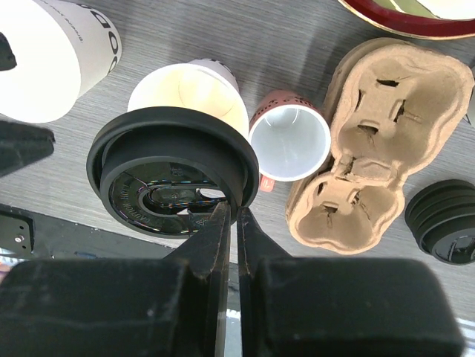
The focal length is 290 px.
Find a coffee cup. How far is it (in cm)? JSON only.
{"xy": [202, 85], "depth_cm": 30.3}
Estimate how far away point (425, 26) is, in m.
0.252
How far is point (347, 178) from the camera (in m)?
0.270
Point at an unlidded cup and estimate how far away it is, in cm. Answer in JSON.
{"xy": [64, 44], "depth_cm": 18.8}
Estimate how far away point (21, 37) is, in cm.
18.7
